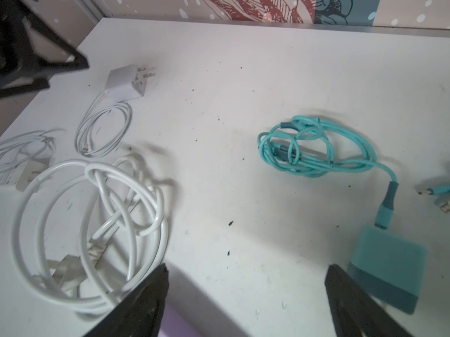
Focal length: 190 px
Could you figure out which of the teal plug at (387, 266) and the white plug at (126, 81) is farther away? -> the white plug
